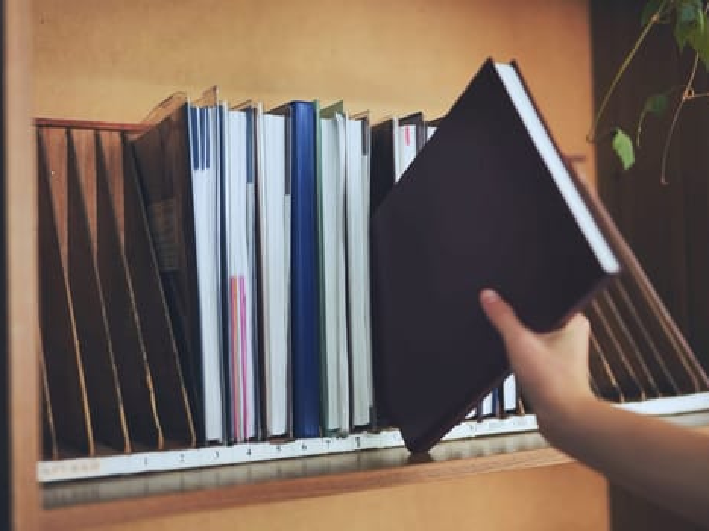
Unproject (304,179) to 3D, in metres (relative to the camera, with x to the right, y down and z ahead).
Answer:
(-0.05, -0.08, 0.84)

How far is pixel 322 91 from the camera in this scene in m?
1.11

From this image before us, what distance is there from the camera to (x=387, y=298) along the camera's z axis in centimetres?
86

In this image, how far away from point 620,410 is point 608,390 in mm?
410

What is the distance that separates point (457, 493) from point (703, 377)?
13.7 inches

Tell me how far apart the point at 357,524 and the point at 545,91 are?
0.64 metres

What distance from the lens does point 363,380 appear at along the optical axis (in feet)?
2.79

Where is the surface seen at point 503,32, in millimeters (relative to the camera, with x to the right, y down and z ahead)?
(204, -320, 1238)

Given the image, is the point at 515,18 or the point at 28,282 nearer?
the point at 28,282

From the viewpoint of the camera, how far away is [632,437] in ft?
2.10

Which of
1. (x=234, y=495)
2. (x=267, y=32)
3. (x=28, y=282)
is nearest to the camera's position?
(x=28, y=282)

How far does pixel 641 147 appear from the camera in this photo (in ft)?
4.00

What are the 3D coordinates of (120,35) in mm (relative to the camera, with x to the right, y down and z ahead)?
(-254, -250, 990)

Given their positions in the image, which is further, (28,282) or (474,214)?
(474,214)

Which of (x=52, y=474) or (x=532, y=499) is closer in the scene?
(x=52, y=474)

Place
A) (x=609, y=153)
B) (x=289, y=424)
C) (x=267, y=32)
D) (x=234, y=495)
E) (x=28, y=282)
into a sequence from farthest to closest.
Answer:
(x=609, y=153) → (x=267, y=32) → (x=289, y=424) → (x=234, y=495) → (x=28, y=282)

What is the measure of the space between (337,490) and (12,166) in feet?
1.14

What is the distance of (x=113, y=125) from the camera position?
950 mm

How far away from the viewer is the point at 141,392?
2.66 ft

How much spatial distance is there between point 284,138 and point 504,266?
25 cm

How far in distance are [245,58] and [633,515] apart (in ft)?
2.65

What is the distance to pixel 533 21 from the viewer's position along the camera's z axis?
1265mm

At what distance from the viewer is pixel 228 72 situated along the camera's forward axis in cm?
104
